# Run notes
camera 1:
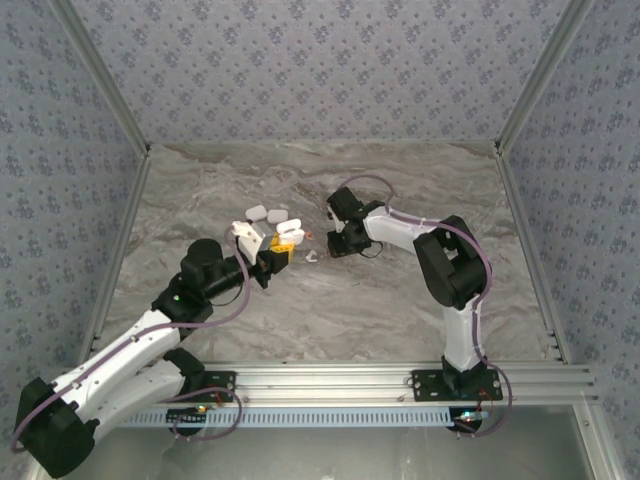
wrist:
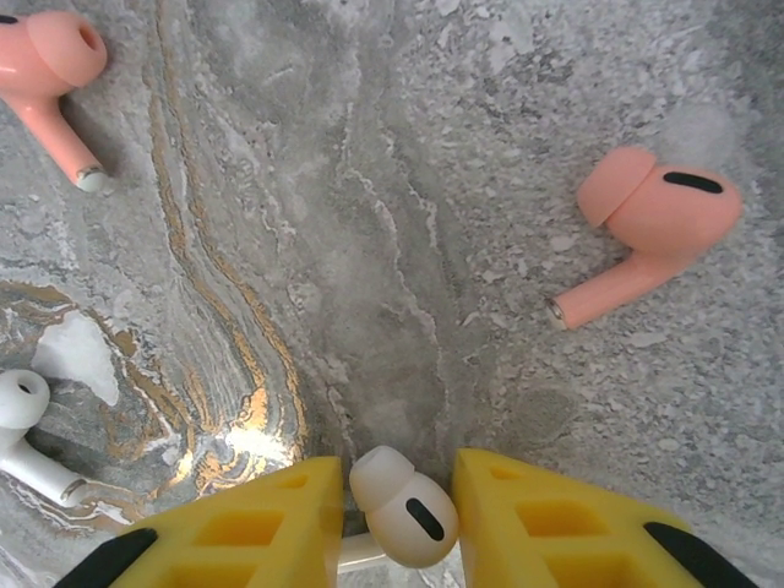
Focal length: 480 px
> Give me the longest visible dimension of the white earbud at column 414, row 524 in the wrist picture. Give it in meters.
0.023 m.
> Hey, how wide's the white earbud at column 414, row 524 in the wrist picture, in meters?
0.015 m.
